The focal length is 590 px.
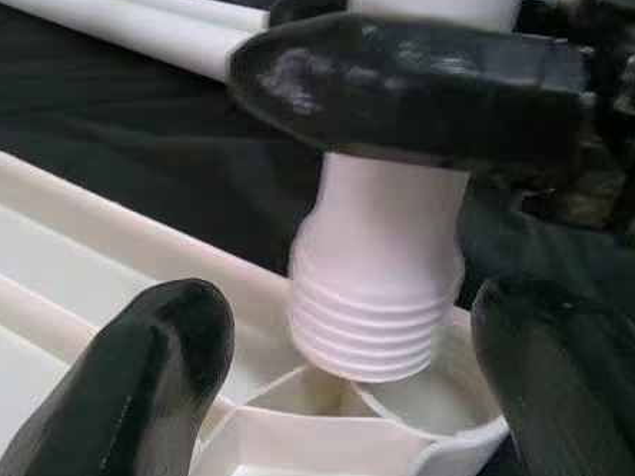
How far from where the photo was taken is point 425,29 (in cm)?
9.2

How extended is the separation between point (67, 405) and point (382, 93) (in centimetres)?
6.2

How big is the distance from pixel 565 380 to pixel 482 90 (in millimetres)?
45

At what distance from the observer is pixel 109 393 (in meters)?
0.063

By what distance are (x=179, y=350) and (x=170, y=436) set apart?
11 mm

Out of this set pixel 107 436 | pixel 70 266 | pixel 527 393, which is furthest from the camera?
pixel 70 266

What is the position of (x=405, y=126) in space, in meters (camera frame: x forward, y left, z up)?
(0.093, -0.014, 0.018)

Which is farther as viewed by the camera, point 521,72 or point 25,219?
point 25,219

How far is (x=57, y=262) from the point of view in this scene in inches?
9.82

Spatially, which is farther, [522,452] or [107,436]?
[522,452]

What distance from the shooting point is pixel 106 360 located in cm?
6.9

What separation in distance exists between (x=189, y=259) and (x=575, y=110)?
6.55 inches

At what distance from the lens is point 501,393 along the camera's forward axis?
0.091m

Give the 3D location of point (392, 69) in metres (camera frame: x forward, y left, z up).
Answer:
(0.090, -0.011, 0.026)

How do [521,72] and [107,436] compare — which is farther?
[521,72]

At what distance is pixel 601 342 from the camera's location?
7.0cm

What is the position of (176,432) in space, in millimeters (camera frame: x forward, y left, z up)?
(74, 18, -25)

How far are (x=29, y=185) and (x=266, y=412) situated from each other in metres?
0.166

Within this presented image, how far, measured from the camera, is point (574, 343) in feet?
0.232

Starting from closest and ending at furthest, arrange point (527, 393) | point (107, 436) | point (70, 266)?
point (107, 436) → point (527, 393) → point (70, 266)

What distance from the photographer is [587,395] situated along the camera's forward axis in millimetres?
66

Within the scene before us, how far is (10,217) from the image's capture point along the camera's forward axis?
0.272 metres
